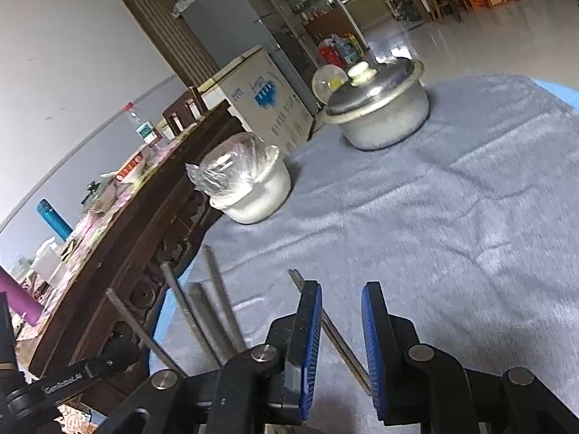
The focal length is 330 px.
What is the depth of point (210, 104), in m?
1.699
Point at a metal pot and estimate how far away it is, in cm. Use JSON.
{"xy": [383, 104], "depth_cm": 51.2}
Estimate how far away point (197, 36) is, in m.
2.625
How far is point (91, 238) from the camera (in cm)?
61.7
